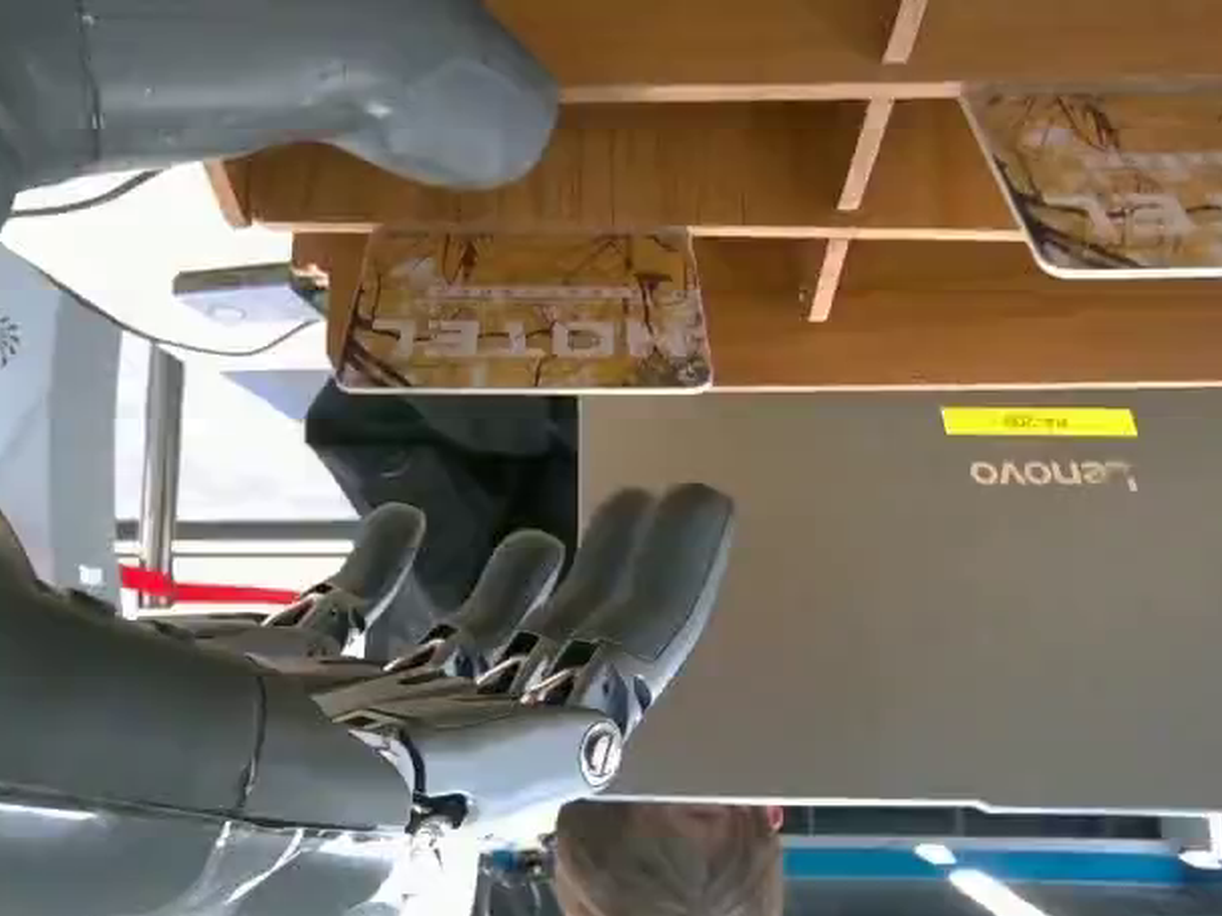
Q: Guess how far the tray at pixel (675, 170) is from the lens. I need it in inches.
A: The tray at pixel (675, 170) has a depth from the camera of 5.9 in.
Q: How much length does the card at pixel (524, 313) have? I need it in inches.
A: The object referred to as the card at pixel (524, 313) is roughly 2.1 in long.
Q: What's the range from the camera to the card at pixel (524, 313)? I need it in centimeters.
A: From the lens, the card at pixel (524, 313) is about 13.6 cm away.
